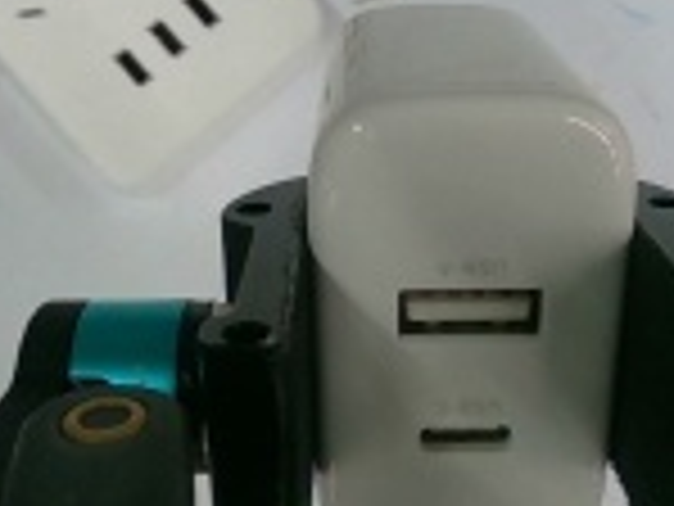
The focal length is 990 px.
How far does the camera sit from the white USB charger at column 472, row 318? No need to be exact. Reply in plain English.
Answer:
The white USB charger at column 472, row 318 lies at roughly 0.10 m from the camera.
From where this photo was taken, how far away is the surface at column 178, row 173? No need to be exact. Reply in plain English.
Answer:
The depth of the surface at column 178, row 173 is 0.34 m.
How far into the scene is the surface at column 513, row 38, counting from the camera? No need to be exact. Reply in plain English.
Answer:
From the lens, the surface at column 513, row 38 is about 0.13 m away.
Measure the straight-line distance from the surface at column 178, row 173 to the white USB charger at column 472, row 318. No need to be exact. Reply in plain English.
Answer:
From the surface at column 178, row 173 to the white USB charger at column 472, row 318 it is 0.25 m.
